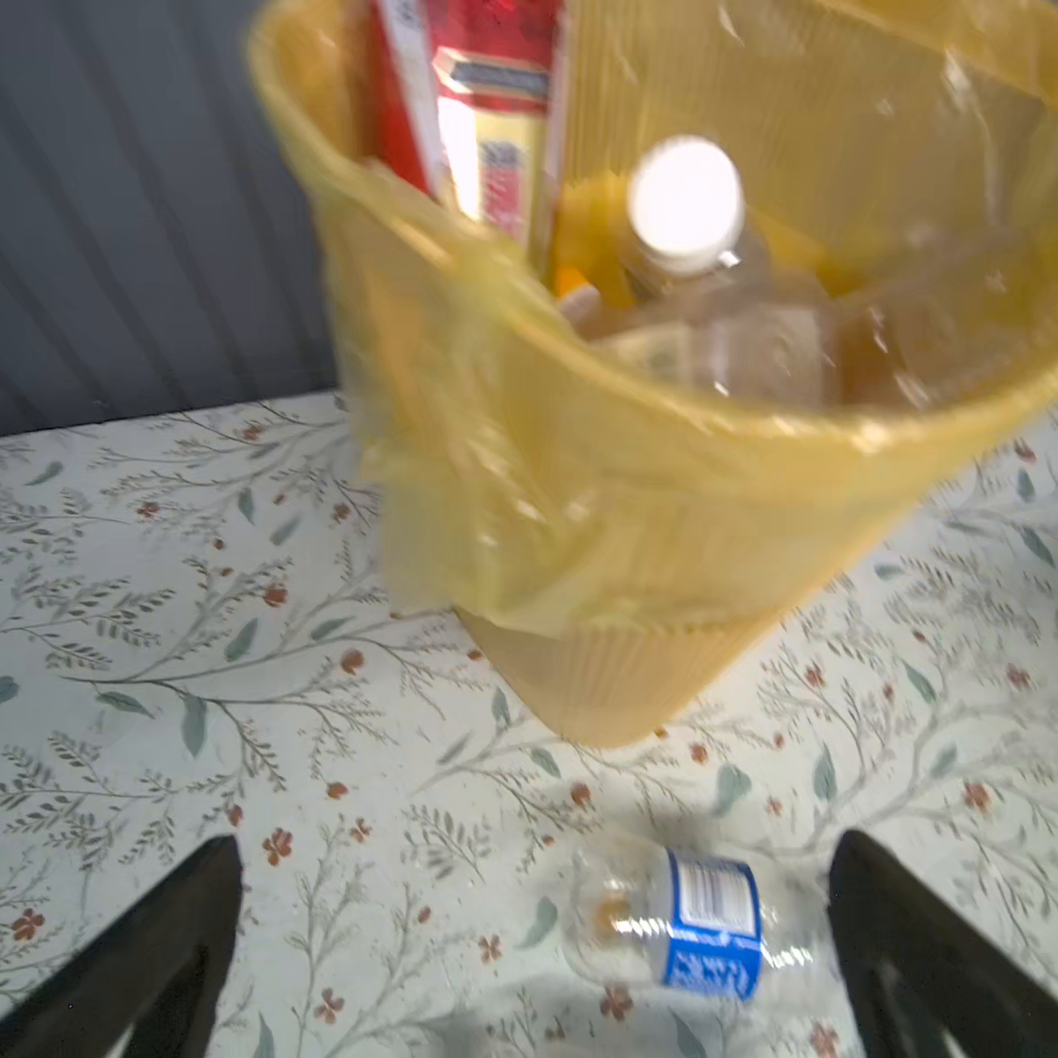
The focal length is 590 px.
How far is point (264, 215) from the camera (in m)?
0.412
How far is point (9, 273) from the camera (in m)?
0.401
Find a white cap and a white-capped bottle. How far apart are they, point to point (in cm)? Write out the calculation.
White cap: pixel (688, 189), depth ~ 21.3 cm
White-capped bottle: pixel (682, 920), depth ~ 27.0 cm
Difference across the image ~ 28.0 cm
Depth difference = 27.0 - 21.3 = 5.7 cm
Total distance = sqrt(difference across the image**2 + depth difference**2) = sqrt(28.0**2 + 5.7**2) = 28.6 cm
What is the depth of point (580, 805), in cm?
35.0
